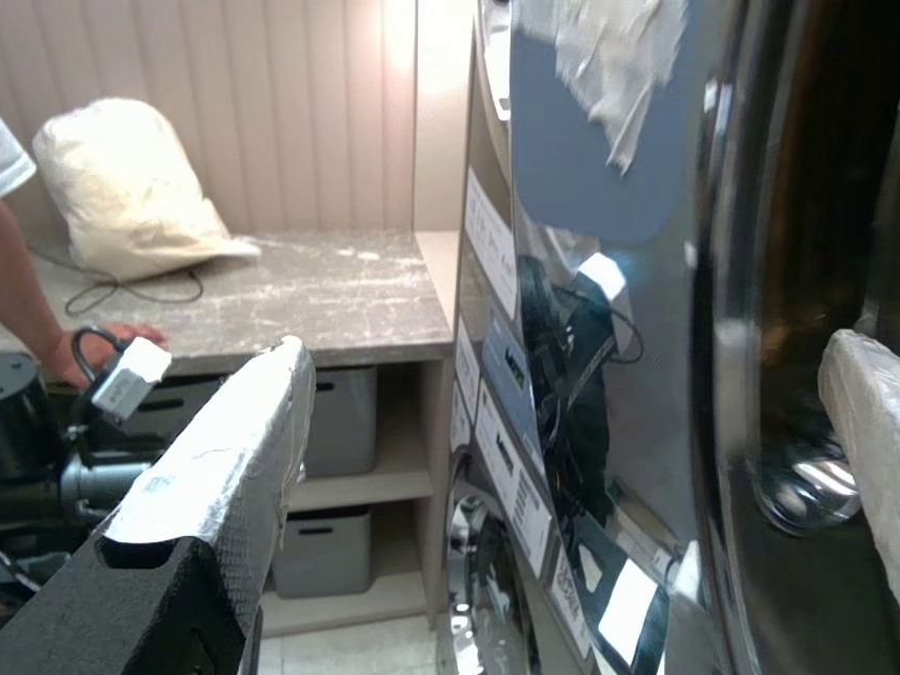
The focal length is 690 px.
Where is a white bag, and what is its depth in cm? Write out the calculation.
Location: (124, 187)
Edges: (107, 99), (172, 270)
Apparent span = sqrt((172 - 107)^2 + (270 - 99)^2) = 183 px
Physical span: about 33.8 cm
Distance = focal length * physical span / apparent span = 690 * 33.8 / 183 = 127.4 cm
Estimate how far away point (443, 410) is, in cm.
135.4
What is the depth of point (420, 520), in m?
1.786
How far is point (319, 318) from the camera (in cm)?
129.0
